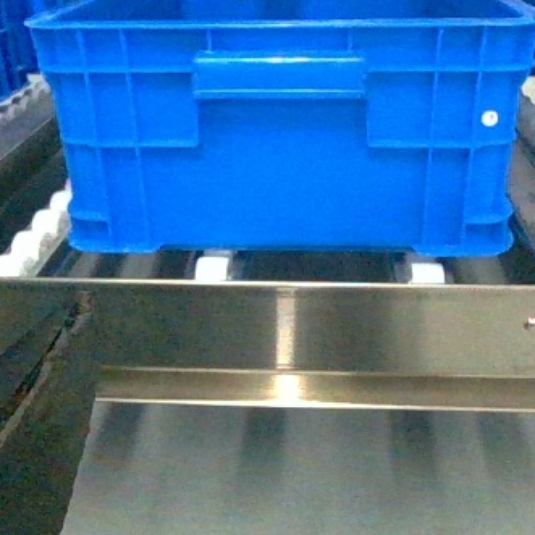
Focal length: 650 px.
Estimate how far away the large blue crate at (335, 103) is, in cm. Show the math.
Physical span ≈ 29.1 cm
Edge pixels: (54, 100), (517, 105)
Apparent span = sqrt((517 - 54)^2 + (105 - 100)^2) = 463 px
Depth = focal length * physical span / apparent span = 650 * 29.1 / 463 = 40.9 cm
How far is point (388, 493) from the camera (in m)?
0.633
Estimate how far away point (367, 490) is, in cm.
63.7
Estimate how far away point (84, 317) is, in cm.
9.2
